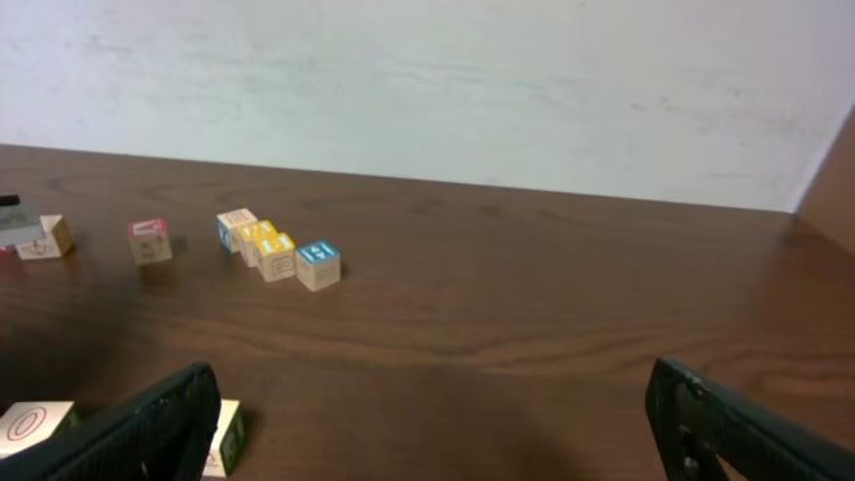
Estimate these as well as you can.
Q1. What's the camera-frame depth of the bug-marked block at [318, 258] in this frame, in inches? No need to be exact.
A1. ~15 inches.

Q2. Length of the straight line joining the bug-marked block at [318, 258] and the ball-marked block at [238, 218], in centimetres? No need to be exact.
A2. ~11 centimetres.

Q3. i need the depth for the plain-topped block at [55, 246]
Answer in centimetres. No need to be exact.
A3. ~39 centimetres.

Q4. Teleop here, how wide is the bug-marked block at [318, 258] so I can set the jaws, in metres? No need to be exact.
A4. ~0.04 metres.

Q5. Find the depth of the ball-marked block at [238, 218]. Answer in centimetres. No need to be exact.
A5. ~42 centimetres.

